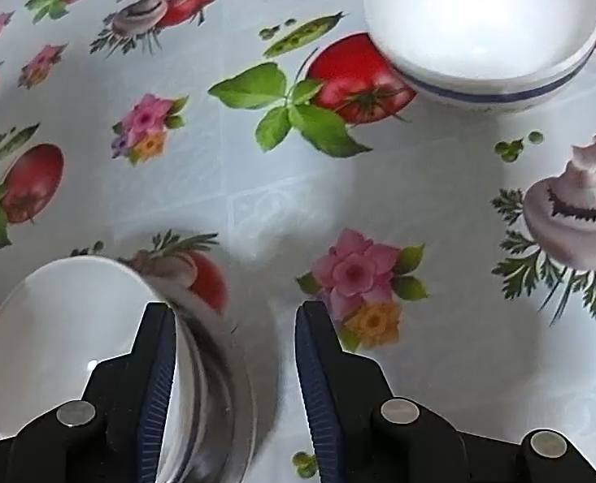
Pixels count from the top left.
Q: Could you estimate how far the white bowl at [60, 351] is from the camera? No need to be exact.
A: 18 centimeters
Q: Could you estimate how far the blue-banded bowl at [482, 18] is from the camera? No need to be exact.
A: 23 centimeters
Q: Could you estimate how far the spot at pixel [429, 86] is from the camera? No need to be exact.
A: 19 centimeters
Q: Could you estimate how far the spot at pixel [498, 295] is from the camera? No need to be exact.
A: 20 centimeters
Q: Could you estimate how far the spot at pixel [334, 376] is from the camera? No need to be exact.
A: 10 centimeters
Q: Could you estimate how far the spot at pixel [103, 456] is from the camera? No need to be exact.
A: 7 centimeters
